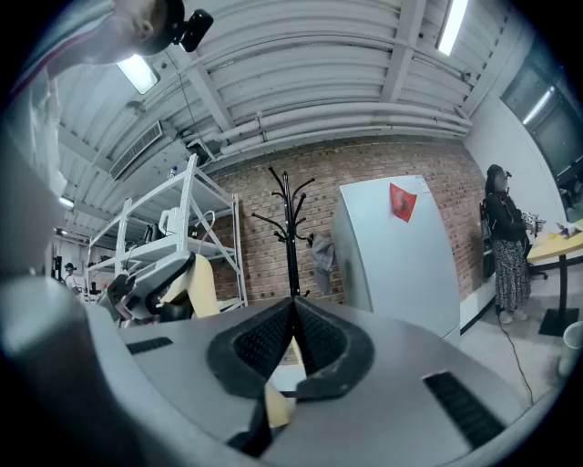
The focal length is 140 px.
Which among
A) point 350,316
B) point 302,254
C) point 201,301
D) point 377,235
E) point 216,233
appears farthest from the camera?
point 216,233

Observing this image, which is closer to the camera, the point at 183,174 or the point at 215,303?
the point at 215,303

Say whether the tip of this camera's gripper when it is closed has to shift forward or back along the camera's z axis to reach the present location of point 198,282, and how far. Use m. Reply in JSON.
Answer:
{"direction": "forward", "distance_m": 0.035}

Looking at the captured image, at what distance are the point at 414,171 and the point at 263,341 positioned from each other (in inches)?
78.30

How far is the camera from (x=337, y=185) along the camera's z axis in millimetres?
1281

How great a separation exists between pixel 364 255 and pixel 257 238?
973 mm

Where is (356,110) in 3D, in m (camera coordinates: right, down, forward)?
(0.640, -1.218, 1.055)

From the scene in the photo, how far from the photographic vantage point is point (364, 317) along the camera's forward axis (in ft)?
0.23

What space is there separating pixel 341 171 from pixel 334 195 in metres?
0.31

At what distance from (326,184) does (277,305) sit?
1.35m

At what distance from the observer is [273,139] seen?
1281 millimetres

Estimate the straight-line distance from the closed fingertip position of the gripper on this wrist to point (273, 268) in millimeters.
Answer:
1116

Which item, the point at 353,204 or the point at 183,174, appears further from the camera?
the point at 183,174

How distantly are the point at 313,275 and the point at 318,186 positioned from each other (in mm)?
829

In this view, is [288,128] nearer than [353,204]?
No

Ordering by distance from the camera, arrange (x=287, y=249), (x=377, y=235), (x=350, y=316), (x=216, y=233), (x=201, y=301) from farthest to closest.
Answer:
(x=216, y=233) → (x=287, y=249) → (x=377, y=235) → (x=201, y=301) → (x=350, y=316)

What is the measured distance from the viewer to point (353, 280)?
2.213ft

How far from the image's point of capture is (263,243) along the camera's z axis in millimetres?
1242

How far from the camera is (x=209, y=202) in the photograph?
1.12 metres

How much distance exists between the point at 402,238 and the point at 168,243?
115.0 cm

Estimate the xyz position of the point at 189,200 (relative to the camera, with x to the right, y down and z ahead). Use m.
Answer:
(-0.591, -0.177, 0.665)

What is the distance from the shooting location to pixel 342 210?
2.276 feet

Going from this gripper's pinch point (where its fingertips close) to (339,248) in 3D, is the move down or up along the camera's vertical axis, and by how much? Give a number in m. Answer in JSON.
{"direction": "down", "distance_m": 0.064}

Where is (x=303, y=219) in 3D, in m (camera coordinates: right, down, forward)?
(0.070, -0.079, 0.898)

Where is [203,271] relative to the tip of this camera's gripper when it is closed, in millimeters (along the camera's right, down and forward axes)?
(-101, -5, 40)

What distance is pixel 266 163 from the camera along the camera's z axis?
147.2 cm

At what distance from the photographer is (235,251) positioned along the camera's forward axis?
1.15 metres
